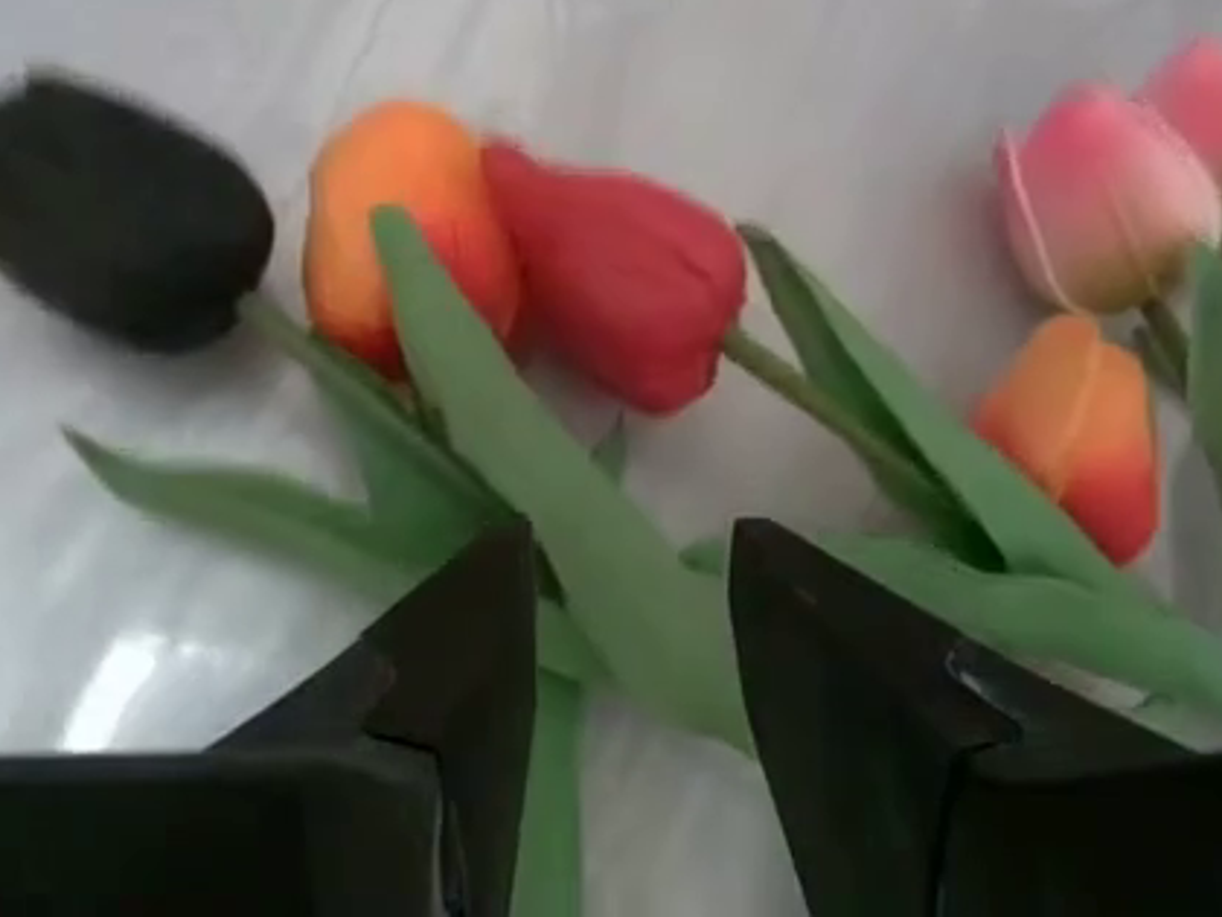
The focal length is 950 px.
With 12 o'clock as straight ahead, which is closer to the direction of the black tulip seen at (109, 208) for a viewer at the camera looking where it looks: 9 o'clock or 3 o'clock? -> 9 o'clock
Which one, the orange tulip seen at (1066, 417) or the black tulip seen at (109, 208), is not the rightmost of the two? -> the black tulip
